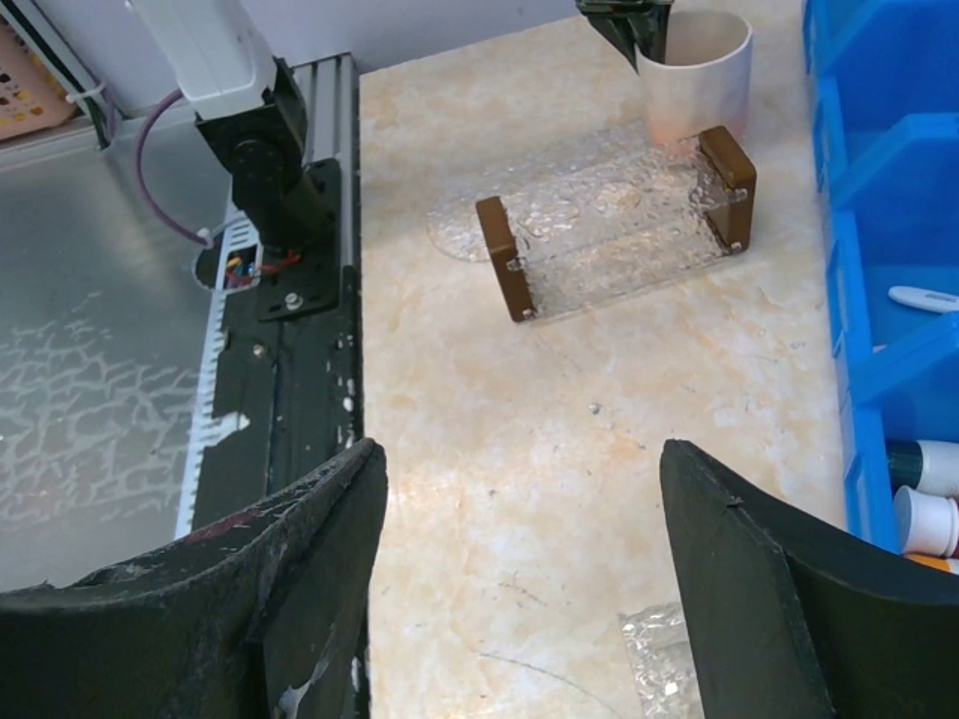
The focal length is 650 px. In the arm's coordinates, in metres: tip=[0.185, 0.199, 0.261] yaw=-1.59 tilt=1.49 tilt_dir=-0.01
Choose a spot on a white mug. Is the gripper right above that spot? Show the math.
White mug: pixel (696, 86)
Where the gripper would land: (601, 670)
Offset right in the image ≈ 0.097 m
Offset up in the image ≈ 0.377 m
Image right, in the arm's axes = (cos(yaw), sin(yaw)) = (cos(-1.59), sin(-1.59)) = (-0.019, -1.000)
Image up, in the arm's axes = (-sin(yaw), cos(yaw)) = (1.000, -0.019)
Move = offset right × image right + offset up × image up = 0.097 × (-0.019, -1.000) + 0.377 × (1.000, -0.019) = (0.375, -0.104) m
New position = tip + move = (0.185, 0.199) + (0.375, -0.104) = (0.560, 0.095) m
Distance to move = √(0.375² + (-0.104)²) = 0.389 m
Lined up (within 0.02 m)? 0.389 ≥ 0.02, so no
